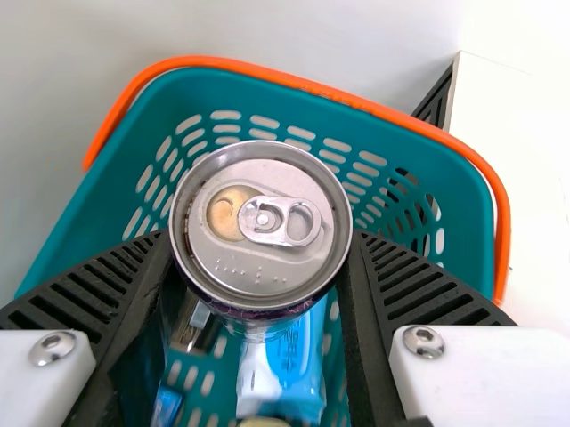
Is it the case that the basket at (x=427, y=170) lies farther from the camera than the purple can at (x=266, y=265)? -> Yes.
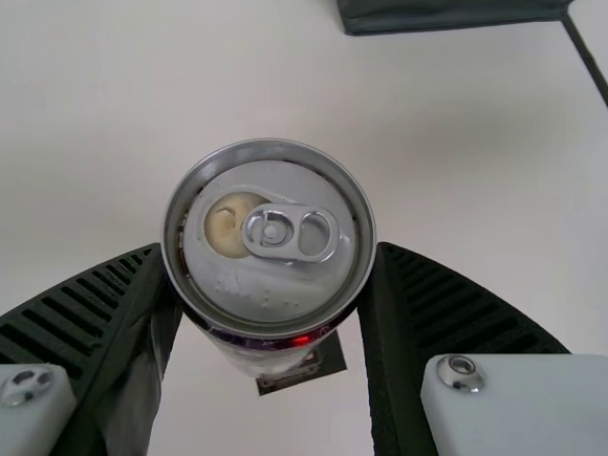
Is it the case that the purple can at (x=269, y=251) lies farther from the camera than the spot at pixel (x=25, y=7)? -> No.
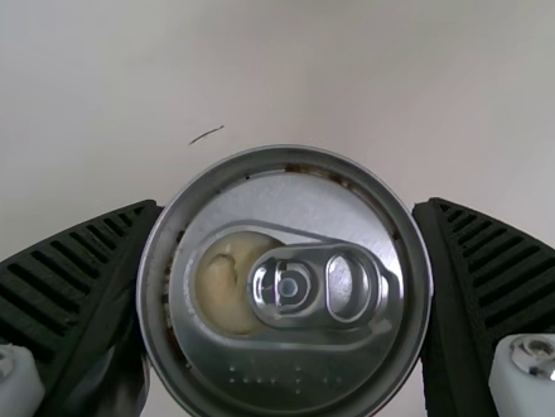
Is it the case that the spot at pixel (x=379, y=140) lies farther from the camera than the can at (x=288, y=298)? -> Yes.
